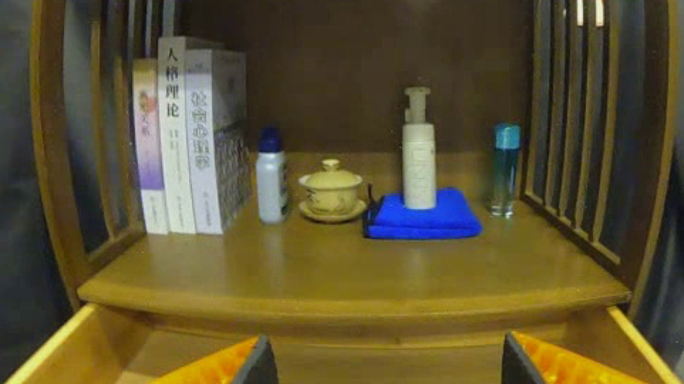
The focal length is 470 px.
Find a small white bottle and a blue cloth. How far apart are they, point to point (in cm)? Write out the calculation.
Small white bottle: pixel (420, 132), depth ~ 61.0 cm
Blue cloth: pixel (401, 222), depth ~ 55.6 cm
Gap across the image ~ 12.8 cm
Depth gap = 61.0 - 55.6 = 5.4 cm
Straight-line distance = sqrt(gap across the image**2 + depth gap**2) = sqrt(12.8**2 + 5.4**2) = 13.9 cm
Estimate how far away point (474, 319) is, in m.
0.372
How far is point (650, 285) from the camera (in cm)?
115.9
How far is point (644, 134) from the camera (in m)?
0.377
